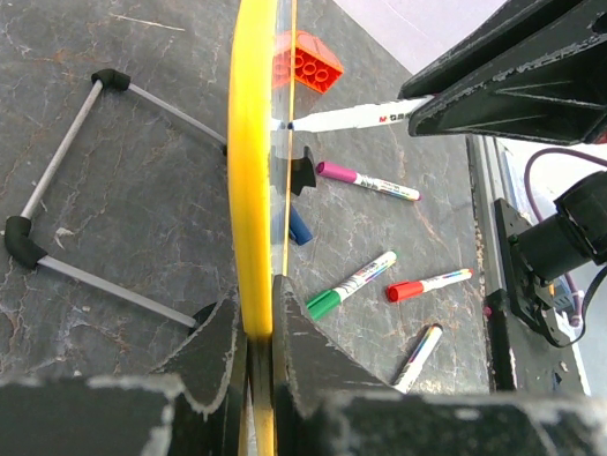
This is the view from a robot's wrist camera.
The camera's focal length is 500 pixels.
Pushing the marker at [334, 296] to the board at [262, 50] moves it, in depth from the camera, closer
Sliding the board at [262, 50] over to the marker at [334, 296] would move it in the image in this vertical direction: down.
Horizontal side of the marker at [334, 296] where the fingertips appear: left
